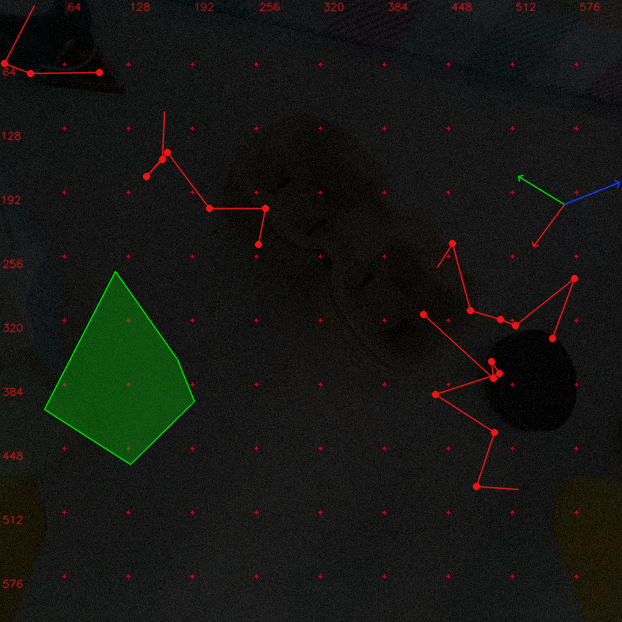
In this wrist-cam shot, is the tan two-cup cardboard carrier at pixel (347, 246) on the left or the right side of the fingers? right
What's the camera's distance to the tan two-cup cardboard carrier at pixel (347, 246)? roughly 0.367 metres
